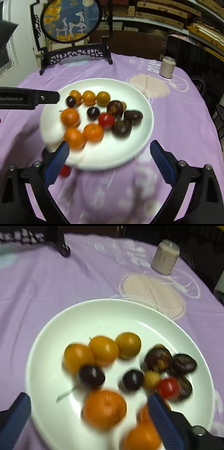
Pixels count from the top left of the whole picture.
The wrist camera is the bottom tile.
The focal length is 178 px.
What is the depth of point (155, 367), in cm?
22.2
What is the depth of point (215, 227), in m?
0.83
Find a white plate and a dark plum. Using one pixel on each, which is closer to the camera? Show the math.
White plate: at (59, 336), depth: about 23.2 cm
Dark plum: at (91, 376), depth: about 17.8 cm
Compare the depths: 17.8 < 23.2
Closer: dark plum
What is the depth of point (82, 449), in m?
0.16
